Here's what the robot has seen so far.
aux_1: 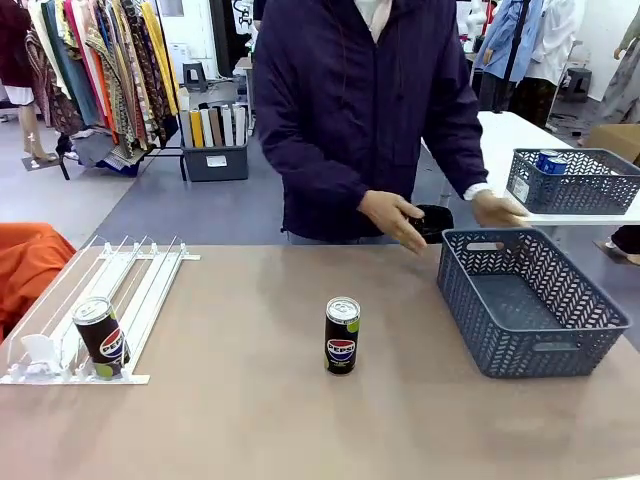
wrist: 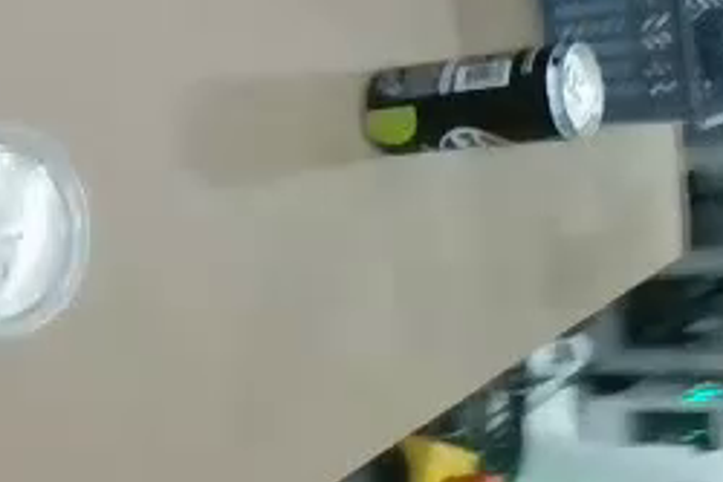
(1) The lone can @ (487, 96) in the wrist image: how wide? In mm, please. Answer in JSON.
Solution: {"value_mm": 53}
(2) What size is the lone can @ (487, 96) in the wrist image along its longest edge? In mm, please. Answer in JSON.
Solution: {"value_mm": 148}
